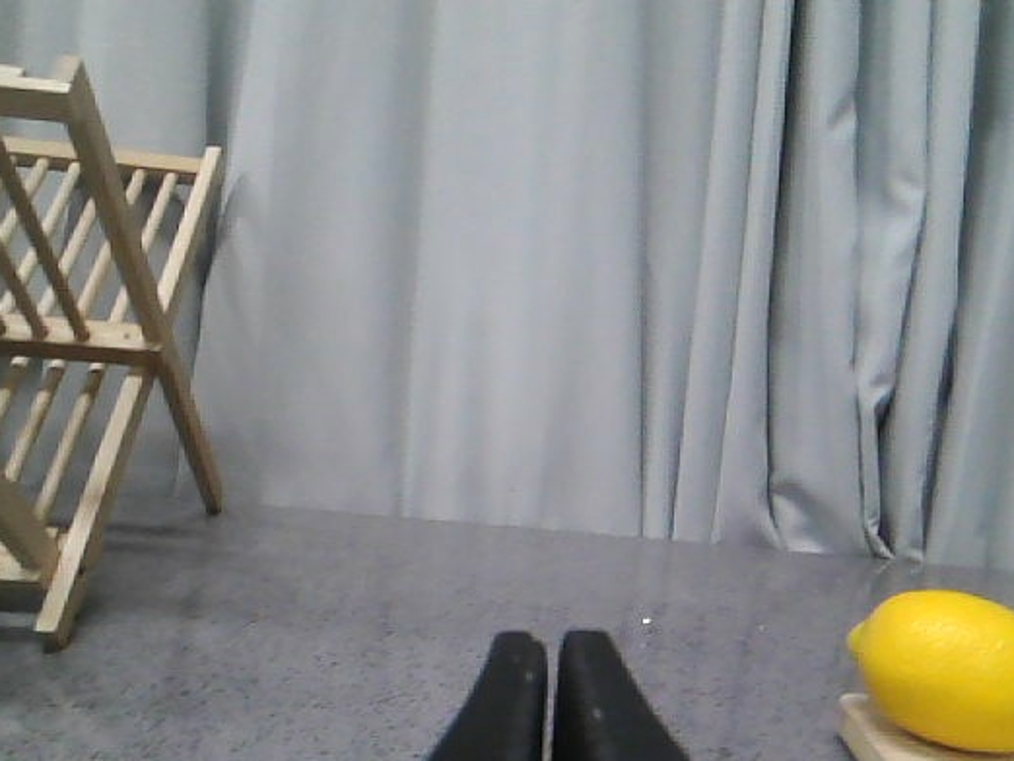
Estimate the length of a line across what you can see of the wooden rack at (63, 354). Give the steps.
Real span: about 26.1 cm
Edge pixels: (76, 59), (76, 608)
Span in the image = 608 - 59 = 549 px
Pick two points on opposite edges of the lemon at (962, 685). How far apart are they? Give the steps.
Real span: about 6.1 cm
Edge pixels: (943, 744), (990, 602)
Span in the image = sqrt((990 - 943)^2 + (744 - 602)^2) = 150 px
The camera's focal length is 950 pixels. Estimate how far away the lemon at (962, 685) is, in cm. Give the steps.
Distance = focal length * real span / span in the image = 950 * 6.1 / 150 = 38.6 cm
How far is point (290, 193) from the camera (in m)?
0.72
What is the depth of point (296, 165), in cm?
72.2
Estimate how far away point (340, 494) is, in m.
0.78
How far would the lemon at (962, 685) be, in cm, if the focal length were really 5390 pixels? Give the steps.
Distance = focal length * real span / span in the image = 5390 * 6.1 / 150 = 219.2 cm
